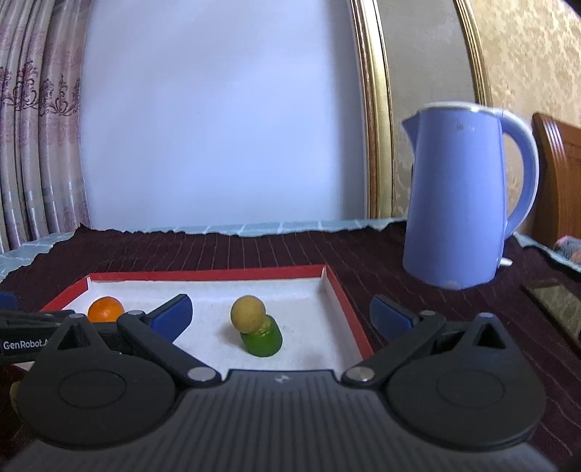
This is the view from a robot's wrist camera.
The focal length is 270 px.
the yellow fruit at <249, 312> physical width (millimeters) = 27
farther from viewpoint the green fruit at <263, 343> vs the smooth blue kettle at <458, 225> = smooth blue kettle
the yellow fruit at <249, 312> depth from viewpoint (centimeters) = 19.6
